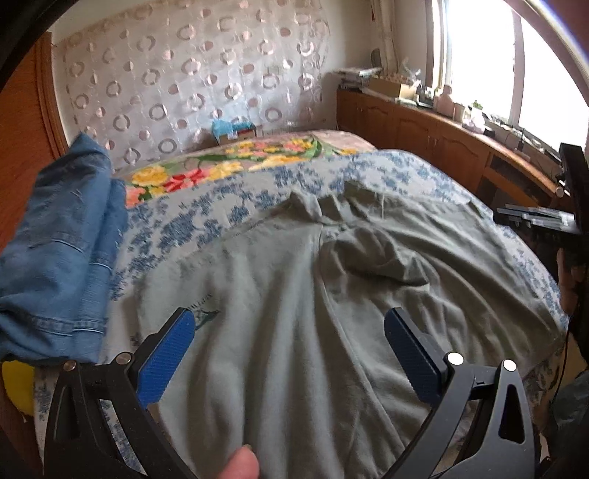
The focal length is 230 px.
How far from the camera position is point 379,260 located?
17.6cm

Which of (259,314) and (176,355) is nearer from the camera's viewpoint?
(176,355)

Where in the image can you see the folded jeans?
(55, 258)

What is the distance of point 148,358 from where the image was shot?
2.55 inches

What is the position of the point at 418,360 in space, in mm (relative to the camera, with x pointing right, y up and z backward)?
(50, -44, -69)

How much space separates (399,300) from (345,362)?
6.7cm

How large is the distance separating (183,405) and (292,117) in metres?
2.030

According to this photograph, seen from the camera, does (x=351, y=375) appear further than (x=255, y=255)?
No

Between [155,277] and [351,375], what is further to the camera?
[155,277]

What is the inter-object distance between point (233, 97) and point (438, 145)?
1523 millimetres

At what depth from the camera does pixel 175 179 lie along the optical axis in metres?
0.848

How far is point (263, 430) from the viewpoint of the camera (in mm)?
103

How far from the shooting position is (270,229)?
0.233 metres

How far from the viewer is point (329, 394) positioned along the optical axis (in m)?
0.120

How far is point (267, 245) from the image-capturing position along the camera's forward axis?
21.7cm

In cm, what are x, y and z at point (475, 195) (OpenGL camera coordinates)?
(105.8, 29.3, -93.9)

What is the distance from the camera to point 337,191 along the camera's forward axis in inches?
11.26

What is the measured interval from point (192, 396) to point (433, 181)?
422 millimetres
